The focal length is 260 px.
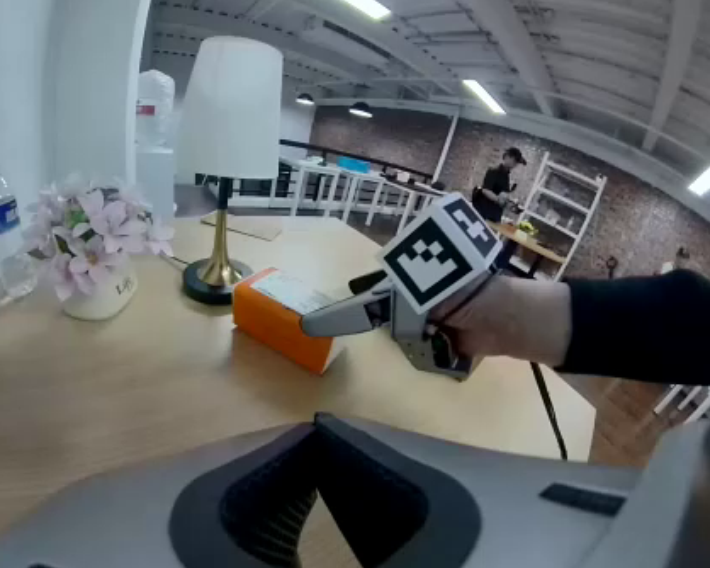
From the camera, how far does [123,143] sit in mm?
589

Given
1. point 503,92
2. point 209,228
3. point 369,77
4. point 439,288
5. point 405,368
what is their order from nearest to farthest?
point 439,288 → point 405,368 → point 209,228 → point 503,92 → point 369,77

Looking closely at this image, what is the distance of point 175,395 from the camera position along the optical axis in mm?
223

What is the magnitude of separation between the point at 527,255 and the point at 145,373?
4.750 metres

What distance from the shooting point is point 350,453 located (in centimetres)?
7.8

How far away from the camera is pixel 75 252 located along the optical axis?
182 mm

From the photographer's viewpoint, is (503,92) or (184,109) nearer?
(184,109)

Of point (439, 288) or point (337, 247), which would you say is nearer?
point (439, 288)

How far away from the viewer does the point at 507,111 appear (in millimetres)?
4319

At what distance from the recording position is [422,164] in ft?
17.933

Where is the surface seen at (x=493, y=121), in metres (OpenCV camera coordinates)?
(2.870, -3.237, 4.520)

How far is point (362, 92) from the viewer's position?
5554mm

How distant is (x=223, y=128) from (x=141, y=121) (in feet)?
4.638

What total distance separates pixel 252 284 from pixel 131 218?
0.597 feet

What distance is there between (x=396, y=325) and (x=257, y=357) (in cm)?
19.1

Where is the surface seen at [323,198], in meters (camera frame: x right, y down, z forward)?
(-0.481, -1.384, 3.986)

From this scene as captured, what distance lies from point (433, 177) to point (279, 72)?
227.63 inches

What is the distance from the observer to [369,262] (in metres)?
0.712

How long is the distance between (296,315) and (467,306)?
0.613 ft

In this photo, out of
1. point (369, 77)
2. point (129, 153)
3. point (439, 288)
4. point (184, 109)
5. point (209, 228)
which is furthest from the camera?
point (369, 77)

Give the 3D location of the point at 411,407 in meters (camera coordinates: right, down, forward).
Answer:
(0.079, 0.163, 0.323)

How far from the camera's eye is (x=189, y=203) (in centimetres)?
295.6

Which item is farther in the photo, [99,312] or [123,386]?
[99,312]
